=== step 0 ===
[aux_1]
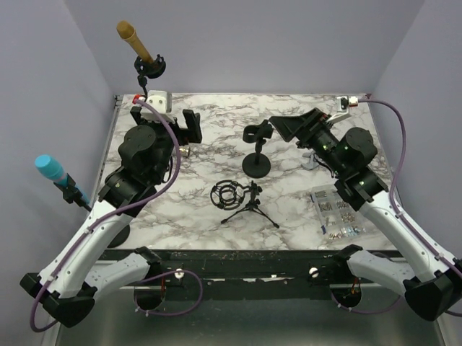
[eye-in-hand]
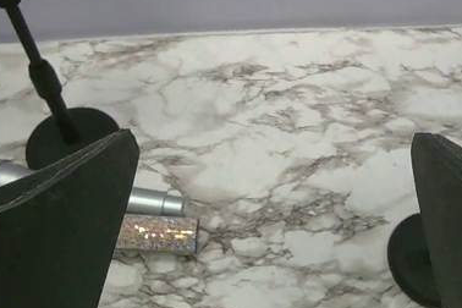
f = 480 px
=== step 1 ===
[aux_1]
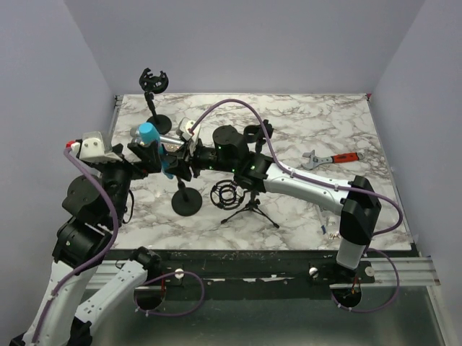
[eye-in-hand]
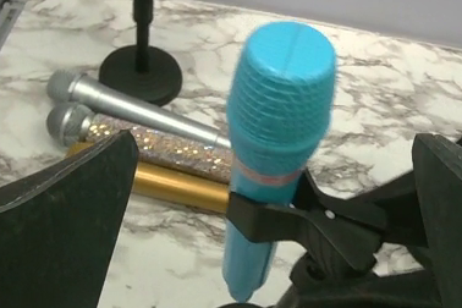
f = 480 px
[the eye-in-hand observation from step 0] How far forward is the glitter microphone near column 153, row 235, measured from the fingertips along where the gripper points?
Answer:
115 millimeters
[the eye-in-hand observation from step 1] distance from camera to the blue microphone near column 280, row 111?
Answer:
186 millimeters
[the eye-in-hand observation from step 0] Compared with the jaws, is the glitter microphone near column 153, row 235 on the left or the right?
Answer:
left
